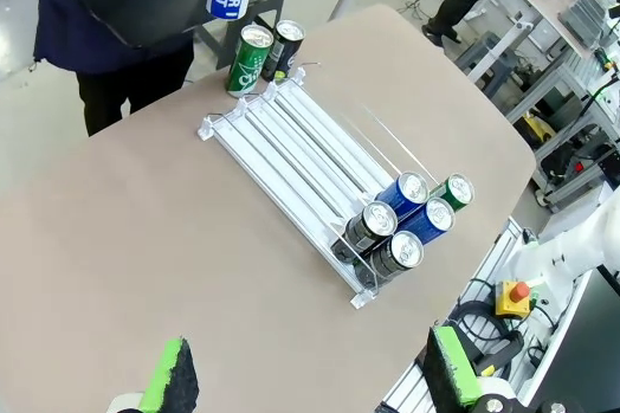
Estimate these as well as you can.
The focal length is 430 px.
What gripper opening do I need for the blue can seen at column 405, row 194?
6.1 centimeters
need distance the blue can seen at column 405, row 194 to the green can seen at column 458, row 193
10.3 centimeters
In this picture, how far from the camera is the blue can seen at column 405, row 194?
57.6 centimeters
